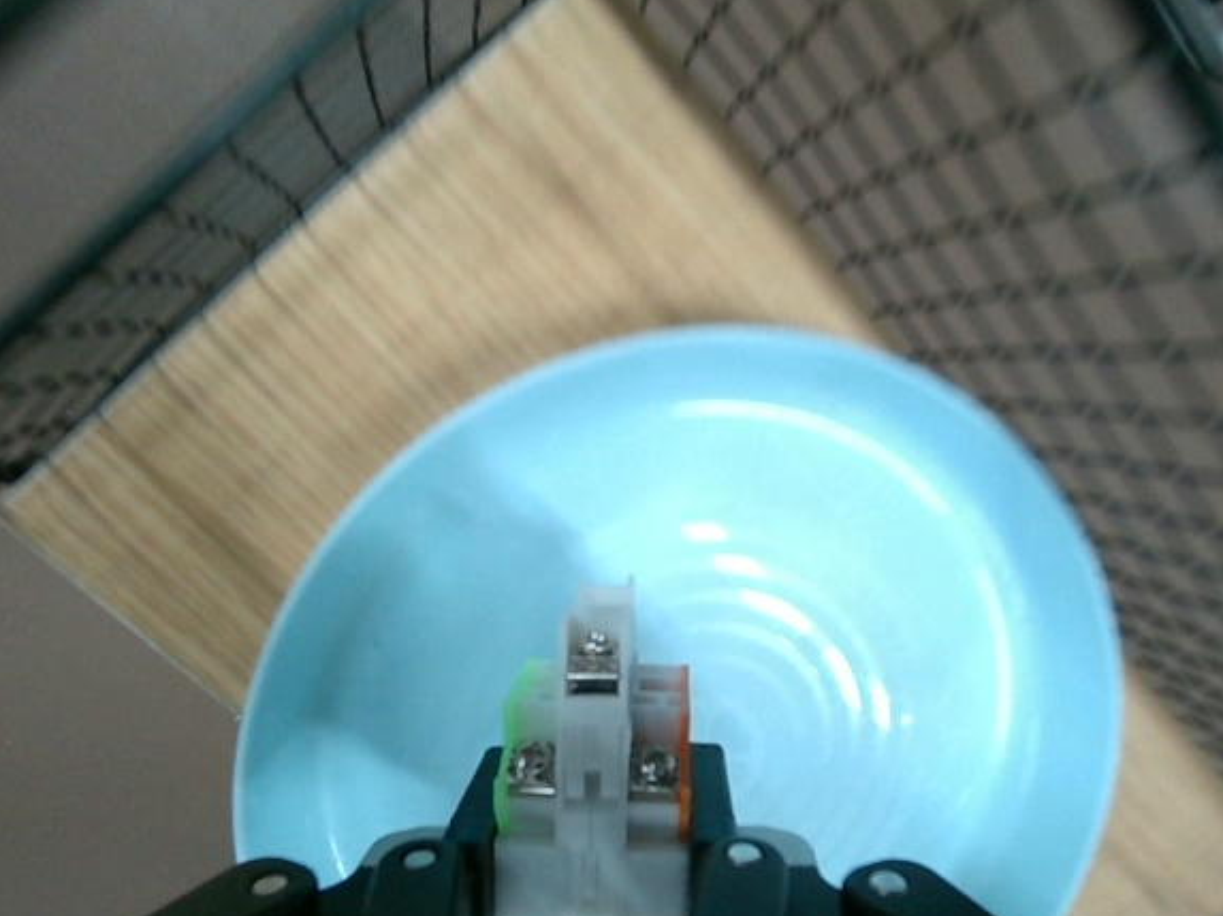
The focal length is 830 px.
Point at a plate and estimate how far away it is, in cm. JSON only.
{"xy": [871, 577], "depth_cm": 18.2}
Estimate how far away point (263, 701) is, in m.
0.153
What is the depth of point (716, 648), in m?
0.180
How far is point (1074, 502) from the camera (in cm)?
18.4
